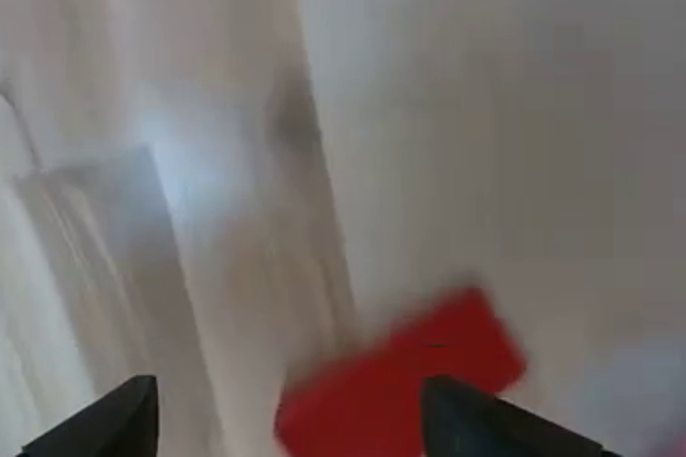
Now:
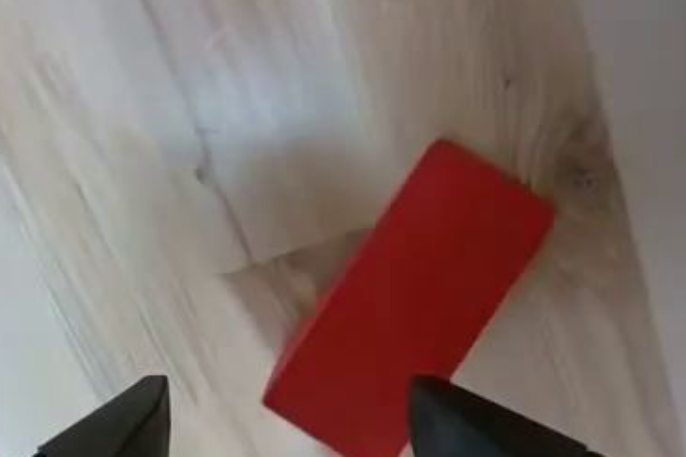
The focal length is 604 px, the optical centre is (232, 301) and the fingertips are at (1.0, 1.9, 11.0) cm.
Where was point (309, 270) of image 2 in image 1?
[84, 188]
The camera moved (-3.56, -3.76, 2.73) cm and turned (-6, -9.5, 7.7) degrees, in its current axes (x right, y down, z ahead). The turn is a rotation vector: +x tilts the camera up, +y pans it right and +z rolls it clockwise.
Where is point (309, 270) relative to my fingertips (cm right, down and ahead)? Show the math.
In image 1: (84, 188)
Lens distortion: small
Without the rotation = (84, 188) rotated by (6, 9.5, -7.7) degrees = (167, 140)
Parallax in x = 167 - 309 = -142 px
Pixels from centre = 167 - 232 = -65 px
Depth = (focal length * move right - pixels from centre * move ahead) / parallax = (604 * (-3.56) - (-65) * 2.73) / (-142) = (-2150.24 - (-177.45)) / (-142) = -1972.79 / (-142) = 13.9 cm
Right of the camera = (x - centre x) * depth / focal length = (309 - 232) * 13.9 / 604 = 1.8 cm
Down from the camera = (y - centre y) * depth / focal length = (270 - 301) * 13.9 / 604 = -0.7 cm
From the fingertips = (right, down, depth) - fingertips = (1.8, -0.7, 13.9) - (1.0, 1.9, 11.0) = (0.8, -2.6, 2.9) cm
Would closing now pinch that exact spot? no
